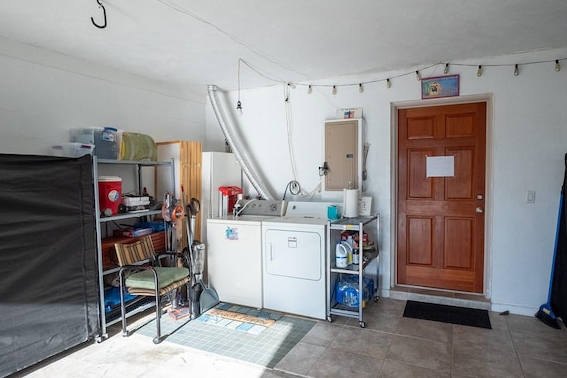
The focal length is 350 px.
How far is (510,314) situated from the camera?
10.8ft

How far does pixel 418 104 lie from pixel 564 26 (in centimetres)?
131

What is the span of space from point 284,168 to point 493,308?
8.59ft

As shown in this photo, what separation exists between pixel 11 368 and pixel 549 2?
4282mm

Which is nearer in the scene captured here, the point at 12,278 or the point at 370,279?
the point at 12,278

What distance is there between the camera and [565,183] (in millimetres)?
2946

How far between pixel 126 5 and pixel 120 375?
2.48 meters

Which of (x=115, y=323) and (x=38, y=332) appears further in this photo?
(x=115, y=323)

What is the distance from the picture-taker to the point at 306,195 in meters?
4.15

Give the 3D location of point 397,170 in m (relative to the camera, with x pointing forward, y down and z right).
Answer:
(3.84, -0.20, 1.25)

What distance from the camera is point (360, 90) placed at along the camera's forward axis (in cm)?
383

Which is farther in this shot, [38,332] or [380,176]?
[380,176]

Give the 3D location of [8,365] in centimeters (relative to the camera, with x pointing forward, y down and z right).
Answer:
(239, 118, -183)

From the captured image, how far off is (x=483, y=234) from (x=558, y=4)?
2.10 meters

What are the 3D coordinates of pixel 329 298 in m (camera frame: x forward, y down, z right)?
(3.22, 1.01, 0.42)

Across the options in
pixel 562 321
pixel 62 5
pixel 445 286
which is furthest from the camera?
pixel 445 286

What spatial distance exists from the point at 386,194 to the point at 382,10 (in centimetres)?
192

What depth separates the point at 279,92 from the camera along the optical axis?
4.24 metres

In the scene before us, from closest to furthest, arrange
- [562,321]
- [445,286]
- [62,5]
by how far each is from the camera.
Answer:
[62,5] < [562,321] < [445,286]

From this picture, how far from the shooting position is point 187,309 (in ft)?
11.7

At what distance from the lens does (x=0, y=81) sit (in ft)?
9.17

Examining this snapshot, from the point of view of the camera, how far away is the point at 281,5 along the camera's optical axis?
2318 millimetres

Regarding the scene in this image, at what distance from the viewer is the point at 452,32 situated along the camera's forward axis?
2735mm
